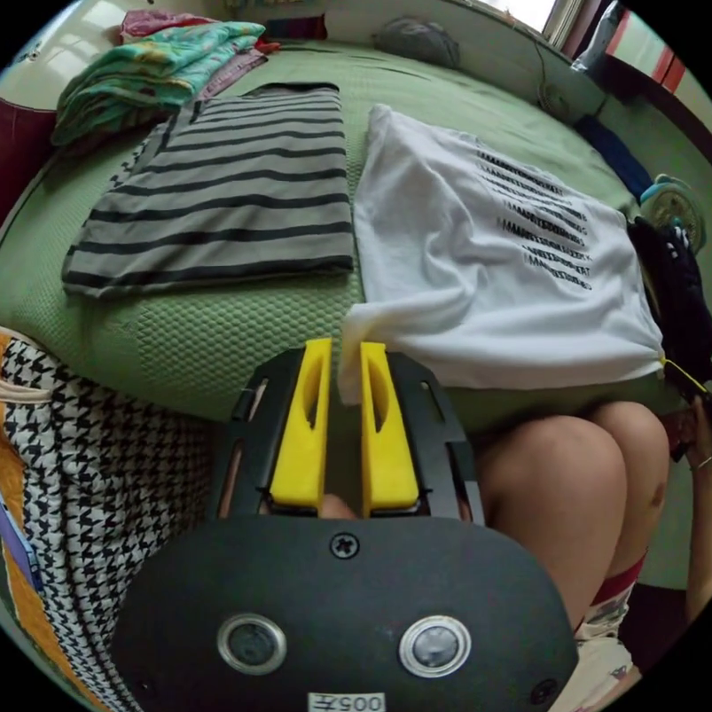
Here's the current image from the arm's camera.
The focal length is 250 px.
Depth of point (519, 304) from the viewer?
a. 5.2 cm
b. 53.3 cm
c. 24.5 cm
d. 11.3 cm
c
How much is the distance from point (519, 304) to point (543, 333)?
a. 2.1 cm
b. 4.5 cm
b
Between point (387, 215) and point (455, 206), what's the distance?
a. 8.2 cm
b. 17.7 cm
a
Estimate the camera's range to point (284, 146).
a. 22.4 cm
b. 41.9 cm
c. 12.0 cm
a
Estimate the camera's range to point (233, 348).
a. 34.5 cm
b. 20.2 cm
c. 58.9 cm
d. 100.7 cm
b
